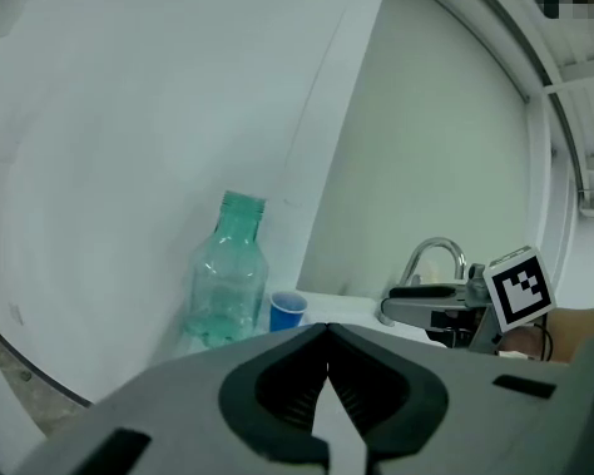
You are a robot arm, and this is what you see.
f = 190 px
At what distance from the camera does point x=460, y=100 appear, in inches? Approx. 22.3 inches
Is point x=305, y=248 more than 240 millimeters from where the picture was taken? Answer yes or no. Yes
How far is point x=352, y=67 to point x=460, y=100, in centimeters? Approx. 69.4 centimeters
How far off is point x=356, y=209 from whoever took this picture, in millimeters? Approx. 569 millimeters
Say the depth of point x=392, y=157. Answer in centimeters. Approx. 55.9 centimeters
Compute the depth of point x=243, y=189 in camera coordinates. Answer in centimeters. Approx. 38.5 centimeters
